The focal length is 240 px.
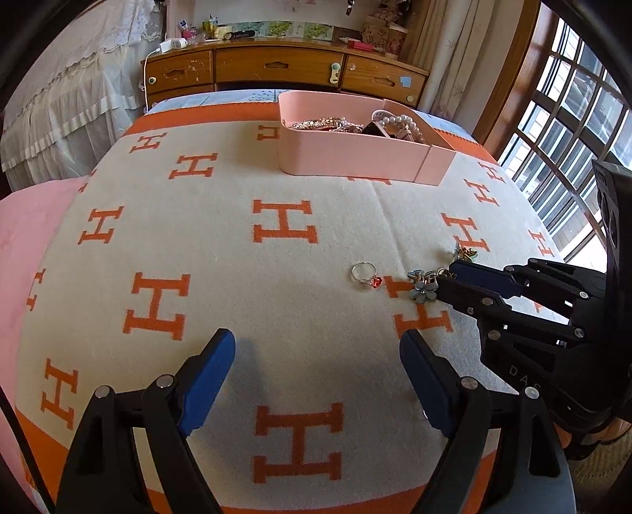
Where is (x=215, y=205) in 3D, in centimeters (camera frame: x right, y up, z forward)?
(-8.0, 5.1, 18.0)

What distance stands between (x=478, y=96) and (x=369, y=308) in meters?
0.992

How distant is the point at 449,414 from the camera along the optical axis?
0.198 ft

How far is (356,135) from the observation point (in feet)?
0.596

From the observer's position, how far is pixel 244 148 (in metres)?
0.230

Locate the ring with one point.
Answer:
(365, 274)

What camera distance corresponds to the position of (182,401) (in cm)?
6.4

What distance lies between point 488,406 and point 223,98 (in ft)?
1.604

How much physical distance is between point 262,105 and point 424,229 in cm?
29.8

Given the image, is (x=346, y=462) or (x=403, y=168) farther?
(x=403, y=168)

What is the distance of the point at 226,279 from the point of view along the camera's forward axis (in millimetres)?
146

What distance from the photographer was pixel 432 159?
0.682 ft

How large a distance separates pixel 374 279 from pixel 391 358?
0.052 m

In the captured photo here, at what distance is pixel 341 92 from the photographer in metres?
0.772

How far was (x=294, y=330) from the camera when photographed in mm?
135

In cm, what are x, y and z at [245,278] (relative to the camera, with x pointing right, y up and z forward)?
(-4.3, -0.6, 14.9)

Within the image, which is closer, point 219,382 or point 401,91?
point 219,382

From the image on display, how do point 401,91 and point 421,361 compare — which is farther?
point 401,91
